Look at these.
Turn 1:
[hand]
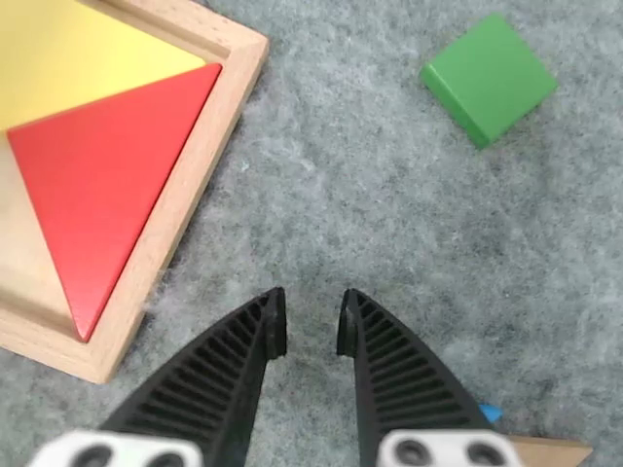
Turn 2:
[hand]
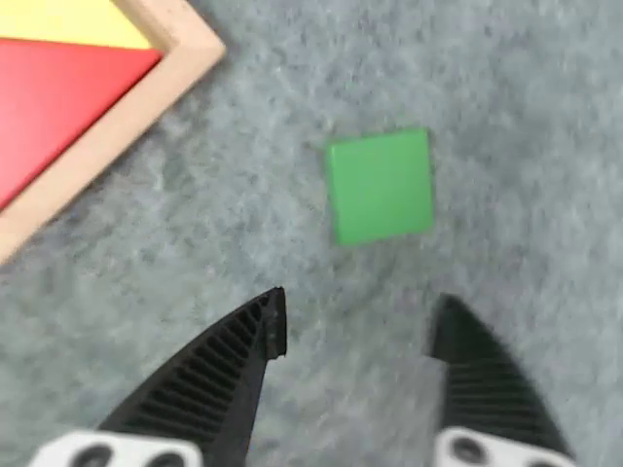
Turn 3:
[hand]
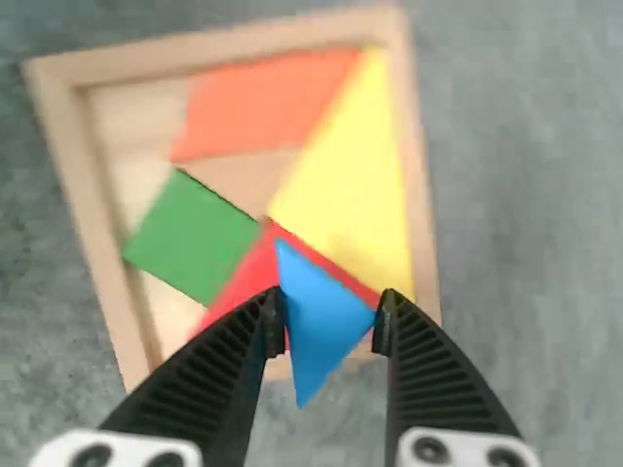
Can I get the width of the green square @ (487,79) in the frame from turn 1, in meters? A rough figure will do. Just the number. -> 0.04
